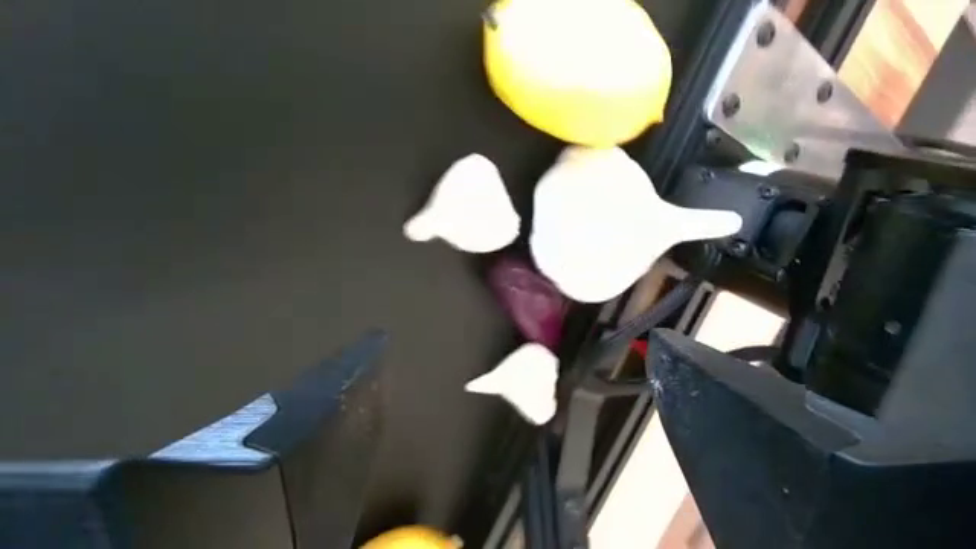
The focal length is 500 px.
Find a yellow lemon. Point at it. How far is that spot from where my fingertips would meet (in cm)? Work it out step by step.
Where the fingertips would meet: pixel (536, 360), depth ~ 10.9 cm
Yellow lemon: pixel (577, 58), depth ~ 15.2 cm
Ahead = object depth - fingertip depth = 15.2 - 10.9 = 4.3 cm
Right of the fingertips ~ 1.7 cm
Down from the fingertips ~ -8.5 cm
Distance = sqrt(ahead**2 + right**2 + down**2) = sqrt(4.3**2 + 1.7**2 + (-8.5)**2) = 9.7 cm
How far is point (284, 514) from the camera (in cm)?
6.0
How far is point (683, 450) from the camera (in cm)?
9.2
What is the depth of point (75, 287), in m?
0.151
